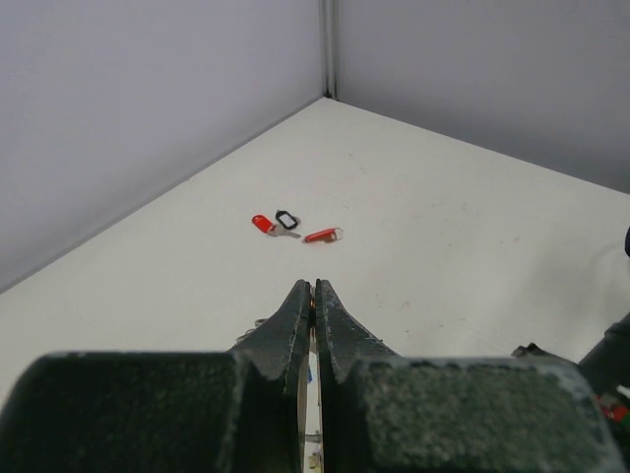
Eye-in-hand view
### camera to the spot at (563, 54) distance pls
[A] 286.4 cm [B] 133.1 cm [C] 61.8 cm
C

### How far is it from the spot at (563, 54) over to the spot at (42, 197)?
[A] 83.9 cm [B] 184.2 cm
A

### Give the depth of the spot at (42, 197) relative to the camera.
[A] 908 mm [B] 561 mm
B

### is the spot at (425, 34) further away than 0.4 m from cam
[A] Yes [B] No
A

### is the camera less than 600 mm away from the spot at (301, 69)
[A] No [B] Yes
A

